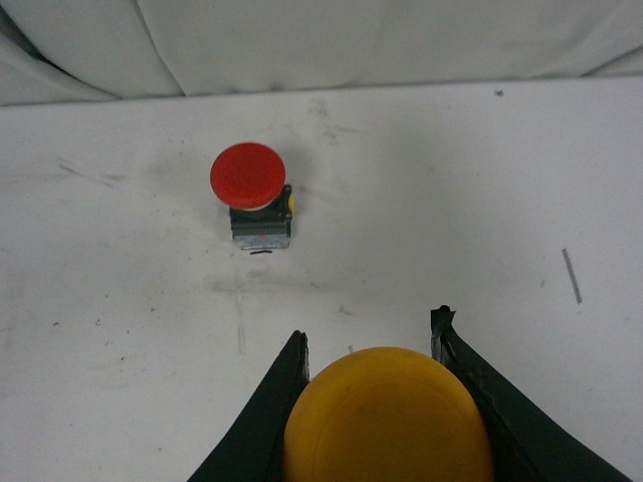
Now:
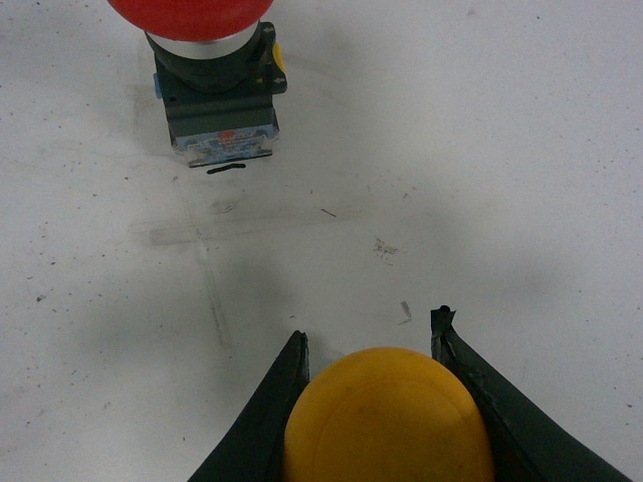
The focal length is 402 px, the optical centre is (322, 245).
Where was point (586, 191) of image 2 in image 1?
[490, 293]
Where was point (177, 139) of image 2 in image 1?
[235, 236]
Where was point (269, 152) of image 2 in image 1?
[286, 246]
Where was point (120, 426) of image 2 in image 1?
[178, 385]
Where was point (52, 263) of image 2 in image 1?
[162, 292]
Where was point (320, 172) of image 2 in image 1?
[315, 260]
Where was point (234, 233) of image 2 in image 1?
[259, 289]
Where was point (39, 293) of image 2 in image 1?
[153, 307]
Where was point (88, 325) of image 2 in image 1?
[173, 328]
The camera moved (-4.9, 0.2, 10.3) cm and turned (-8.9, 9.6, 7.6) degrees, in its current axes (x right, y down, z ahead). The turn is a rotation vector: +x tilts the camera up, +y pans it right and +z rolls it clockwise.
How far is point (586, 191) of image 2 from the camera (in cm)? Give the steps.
Same point in image 1: (490, 293)
Lens distortion: small
Without the rotation = (490, 293) rotated by (8.9, -9.6, -7.6) degrees = (416, 212)
Parallax in x = 416 − 586 = -170 px
Pixels from centre = 416 − 322 = 94 px
Depth = (focal length × move right − pixels from centre × move ahead) / parallax = (402 × (-4.9) − 94 × 10.3) / (-170) = (-1969.8 − 968.2) / (-170) = -2938 / (-170) = 17.3 cm
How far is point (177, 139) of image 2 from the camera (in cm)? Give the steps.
Same point in image 1: (235, 236)
Lens distortion: small
Without the rotation = (235, 236) rotated by (8.9, -9.6, -7.6) degrees = (155, 188)
Parallax in y = 188 − 139 = 49 px
Pixels from centre = 188 − 245 = -57 px
Depth = (focal length × move down − pixels from centre × move ahead) / parallax = (402 × 0.2 − (-57) × 10.3) / 49 = (80.4 − (-587.1)) / 49 = 667.5 / 49 = 13.6 cm
